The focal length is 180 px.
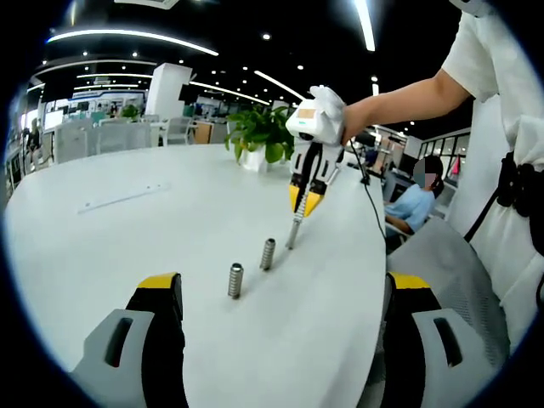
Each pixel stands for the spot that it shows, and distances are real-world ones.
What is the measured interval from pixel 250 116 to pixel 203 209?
48.0 cm

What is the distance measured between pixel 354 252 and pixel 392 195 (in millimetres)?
2641

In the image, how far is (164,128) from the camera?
2.474m

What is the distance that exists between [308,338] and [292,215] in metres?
0.327

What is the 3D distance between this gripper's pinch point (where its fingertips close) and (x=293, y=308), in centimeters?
13.1

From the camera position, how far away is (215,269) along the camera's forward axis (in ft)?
0.804

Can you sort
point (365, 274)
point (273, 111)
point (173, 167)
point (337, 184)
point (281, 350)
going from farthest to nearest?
point (337, 184) → point (273, 111) → point (173, 167) → point (365, 274) → point (281, 350)

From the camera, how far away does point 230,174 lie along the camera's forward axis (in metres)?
0.661

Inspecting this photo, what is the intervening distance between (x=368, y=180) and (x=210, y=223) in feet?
3.804

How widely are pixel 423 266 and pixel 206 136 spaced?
16.330 feet

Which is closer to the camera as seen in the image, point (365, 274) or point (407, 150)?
point (365, 274)

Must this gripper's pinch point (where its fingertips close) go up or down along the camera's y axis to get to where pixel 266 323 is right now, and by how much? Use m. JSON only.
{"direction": "down", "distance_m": 0.094}

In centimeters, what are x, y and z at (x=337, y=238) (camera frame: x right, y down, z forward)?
(13.6, 9.4, 40.8)

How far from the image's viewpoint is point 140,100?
13.152 feet

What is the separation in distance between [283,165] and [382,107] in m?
0.796

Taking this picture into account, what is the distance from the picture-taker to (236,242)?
0.317m

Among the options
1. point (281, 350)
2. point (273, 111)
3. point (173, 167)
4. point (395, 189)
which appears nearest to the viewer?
point (281, 350)

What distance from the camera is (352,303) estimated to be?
0.232 metres

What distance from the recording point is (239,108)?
556.2cm

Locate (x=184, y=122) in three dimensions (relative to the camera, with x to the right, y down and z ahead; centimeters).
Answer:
(-165.9, -131.7, 260.2)

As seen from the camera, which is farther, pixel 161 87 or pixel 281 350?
pixel 161 87

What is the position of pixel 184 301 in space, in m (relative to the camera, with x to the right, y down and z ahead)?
(-0.120, 0.129, 0.177)

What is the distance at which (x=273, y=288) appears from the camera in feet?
0.781

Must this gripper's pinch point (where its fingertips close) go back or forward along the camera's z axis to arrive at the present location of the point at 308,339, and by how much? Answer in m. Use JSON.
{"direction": "forward", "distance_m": 0.052}

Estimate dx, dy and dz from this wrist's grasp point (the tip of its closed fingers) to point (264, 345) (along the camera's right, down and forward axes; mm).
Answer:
(-20, 106, 37)

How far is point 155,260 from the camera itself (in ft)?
0.711

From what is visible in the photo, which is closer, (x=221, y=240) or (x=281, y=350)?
(x=281, y=350)
